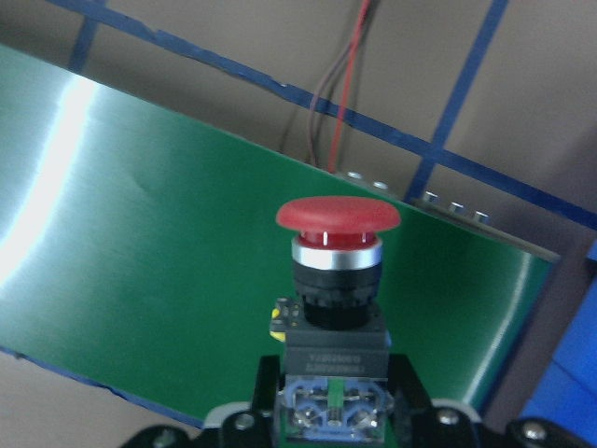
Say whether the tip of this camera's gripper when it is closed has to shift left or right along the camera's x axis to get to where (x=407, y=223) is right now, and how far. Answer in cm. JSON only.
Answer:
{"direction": "right", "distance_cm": 4.2}

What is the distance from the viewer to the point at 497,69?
0.908 feet

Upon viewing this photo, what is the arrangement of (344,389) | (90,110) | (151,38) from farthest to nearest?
(151,38), (90,110), (344,389)

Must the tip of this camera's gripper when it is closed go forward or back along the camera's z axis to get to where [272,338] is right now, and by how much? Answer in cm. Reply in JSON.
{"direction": "forward", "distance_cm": 7.2}

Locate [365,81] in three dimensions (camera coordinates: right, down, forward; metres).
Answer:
(0.042, -0.092, 0.279)

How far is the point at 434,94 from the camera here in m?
0.280

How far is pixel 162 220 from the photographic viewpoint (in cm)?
22.6

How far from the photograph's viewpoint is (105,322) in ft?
0.761

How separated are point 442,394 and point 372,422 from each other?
108mm

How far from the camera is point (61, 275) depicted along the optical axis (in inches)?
9.03

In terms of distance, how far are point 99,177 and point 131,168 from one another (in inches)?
0.69

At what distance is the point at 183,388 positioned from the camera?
0.235 metres

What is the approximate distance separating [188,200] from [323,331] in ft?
0.378

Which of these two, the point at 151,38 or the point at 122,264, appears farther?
the point at 151,38

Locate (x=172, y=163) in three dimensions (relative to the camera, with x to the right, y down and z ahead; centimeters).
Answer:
(-6.5, -3.1, 22.1)

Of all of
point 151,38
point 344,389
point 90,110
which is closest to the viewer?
point 344,389

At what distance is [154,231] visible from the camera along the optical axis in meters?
0.226

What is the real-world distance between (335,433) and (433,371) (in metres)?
0.107

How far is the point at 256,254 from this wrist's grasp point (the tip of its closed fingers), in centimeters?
8.6

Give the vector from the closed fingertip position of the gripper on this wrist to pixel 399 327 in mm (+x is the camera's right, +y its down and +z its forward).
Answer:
(41, -3, 69)

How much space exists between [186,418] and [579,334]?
273 millimetres

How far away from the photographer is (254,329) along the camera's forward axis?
23.2 cm

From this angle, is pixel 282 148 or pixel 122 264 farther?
pixel 282 148

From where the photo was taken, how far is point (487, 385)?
235 mm

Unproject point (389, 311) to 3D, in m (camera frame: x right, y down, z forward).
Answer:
(0.047, 0.046, 0.228)

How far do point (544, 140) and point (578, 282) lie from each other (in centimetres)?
10.0

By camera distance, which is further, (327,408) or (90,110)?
(90,110)
